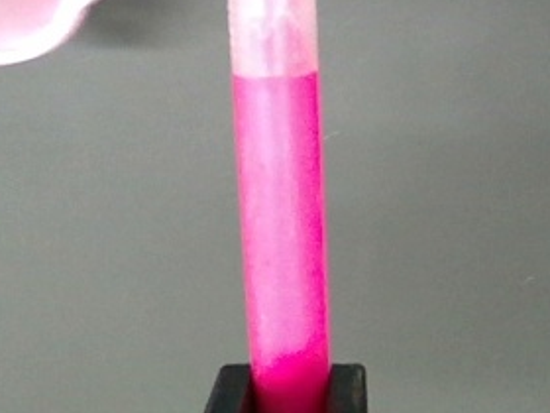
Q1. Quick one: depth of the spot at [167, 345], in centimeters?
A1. about 53.8 centimeters

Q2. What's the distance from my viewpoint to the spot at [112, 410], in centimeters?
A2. about 57.6 centimeters

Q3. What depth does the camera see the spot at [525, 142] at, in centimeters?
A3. about 42.7 centimeters

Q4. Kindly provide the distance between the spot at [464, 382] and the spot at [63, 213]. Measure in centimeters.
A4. about 28.8 centimeters

